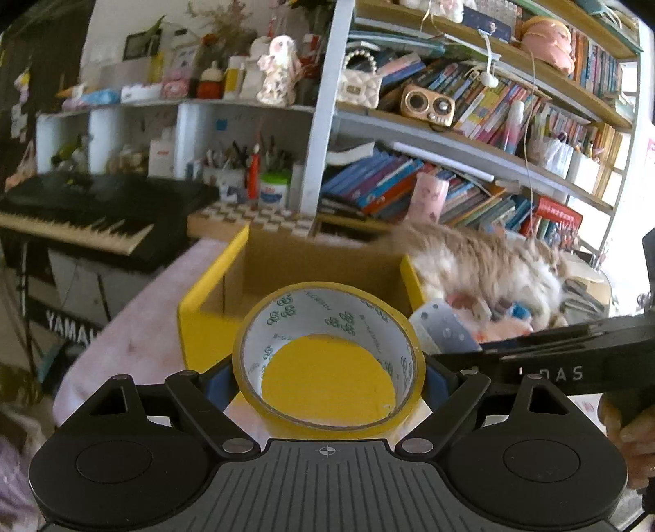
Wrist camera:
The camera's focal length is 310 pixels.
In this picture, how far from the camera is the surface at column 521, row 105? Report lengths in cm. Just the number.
58.6
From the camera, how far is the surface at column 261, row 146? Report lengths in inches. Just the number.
34.1
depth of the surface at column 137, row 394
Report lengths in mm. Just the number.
73
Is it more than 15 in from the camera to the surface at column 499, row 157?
Yes
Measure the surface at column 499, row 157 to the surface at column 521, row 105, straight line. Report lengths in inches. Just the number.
6.7
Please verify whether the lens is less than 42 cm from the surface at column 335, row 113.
No
